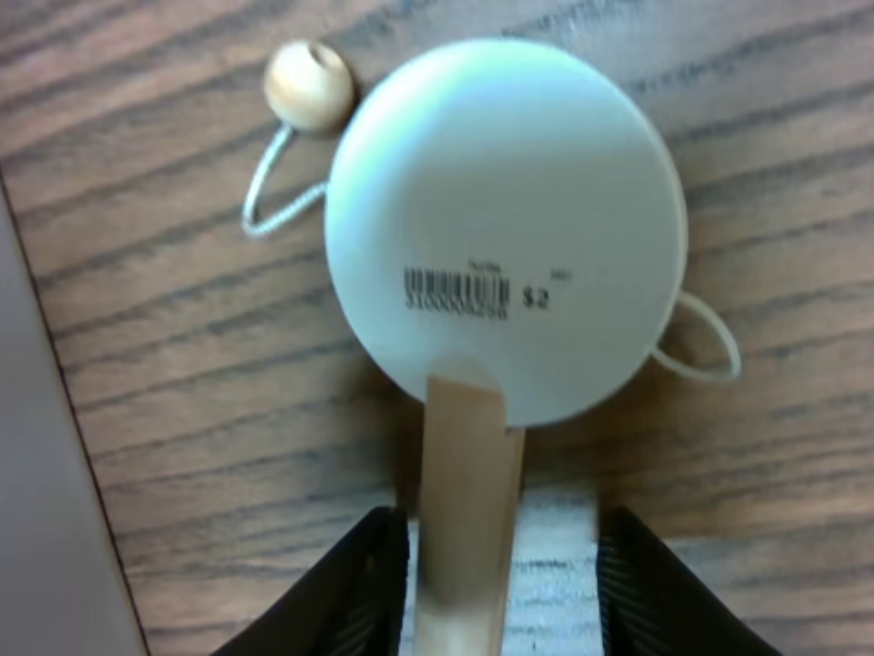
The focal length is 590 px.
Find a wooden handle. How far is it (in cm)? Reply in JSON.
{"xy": [470, 471], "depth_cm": 8.4}
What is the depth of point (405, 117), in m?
0.08
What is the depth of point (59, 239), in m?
0.10
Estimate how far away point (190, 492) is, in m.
0.11
